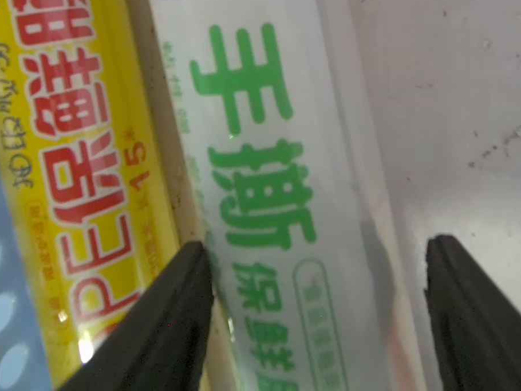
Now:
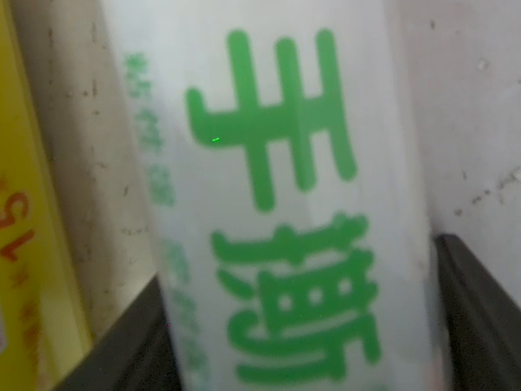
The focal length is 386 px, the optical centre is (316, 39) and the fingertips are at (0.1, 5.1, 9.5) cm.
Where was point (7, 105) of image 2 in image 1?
[131, 79]
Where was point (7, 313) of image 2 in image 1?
[134, 227]
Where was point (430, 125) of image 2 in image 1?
[446, 93]
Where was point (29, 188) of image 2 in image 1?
[145, 140]
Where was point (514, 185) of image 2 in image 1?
[517, 141]
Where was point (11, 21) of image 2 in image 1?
[129, 20]
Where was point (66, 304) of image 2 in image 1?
[169, 230]
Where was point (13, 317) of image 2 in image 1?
[138, 231]
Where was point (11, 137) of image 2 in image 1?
[134, 102]
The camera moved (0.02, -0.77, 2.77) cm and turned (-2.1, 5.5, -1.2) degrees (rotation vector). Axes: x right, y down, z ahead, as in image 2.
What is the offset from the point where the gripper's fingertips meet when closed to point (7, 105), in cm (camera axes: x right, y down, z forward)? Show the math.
Same point in image 1: (131, 79)
Lens distortion: small
Without the rotation = (131, 79) rotated by (2.1, -5.5, 1.2) degrees = (83, 62)
Shift in x = 83 - 7 = 76 px
Pixels from centre = 83 - 316 = -233 px
Depth = (focal length · move right - pixels from centre · move ahead) / shift = (386 · 0.02 - (-233) · 2.77) / 76 = (7.72 - (-645.41)) / 76 = 653.13 / 76 = 8.6 cm
Right of the camera = (x - centre x) · depth / focal length = (7 - 316) · 8.6 / 386 = -6.9 cm
Down from the camera = (y - centre y) · depth / focal length = (105 - 39) · 8.6 / 386 = 1.5 cm
From the fingertips = (right, down, depth) - fingertips = (-6.9, 1.5, 8.6) - (0.1, 5.1, 9.5) = (-7.0, -3.6, -0.9) cm
Between the fingers? no
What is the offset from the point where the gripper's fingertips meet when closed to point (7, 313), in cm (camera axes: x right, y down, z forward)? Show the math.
Same point in image 1: (134, 227)
Lens distortion: small
Without the rotation = (134, 227) rotated by (2.1, -5.5, 1.2) degrees = (86, 215)
Shift in y = 215 - 313 = -98 px
Pixels from centre = 215 - 39 = 176 px
Depth = (focal length · move down - pixels from centre · move ahead) / shift = (386 · (-0.77) - 176 · 2.77) / (-98) = (-297.22 - 487.52) / (-98) = -784.74 / (-98) = 8.0 cm
Right of the camera ≈ -6.5 cm
Down from the camera ≈ 5.3 cm
From the fingertips = (right, down, depth) - fingertips = (-6.5, 5.3, 8.0) - (0.1, 5.1, 9.5) = (-6.6, 0.2, -1.5) cm
Between the fingers? no
